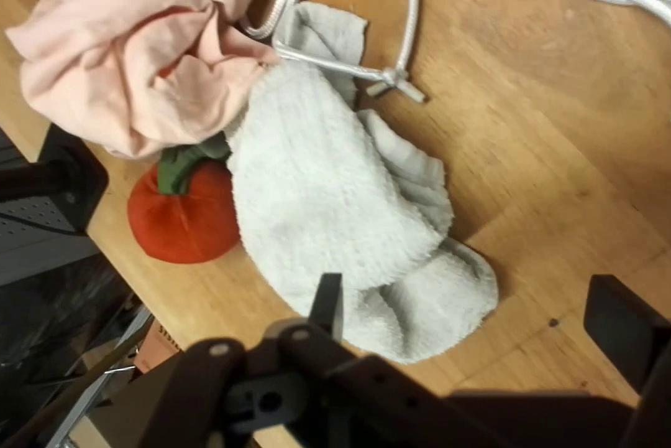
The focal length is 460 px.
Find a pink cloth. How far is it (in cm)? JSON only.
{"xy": [142, 67], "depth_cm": 24.7}
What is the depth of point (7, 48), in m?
0.431
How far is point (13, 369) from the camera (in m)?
1.442
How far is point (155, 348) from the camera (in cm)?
100.9
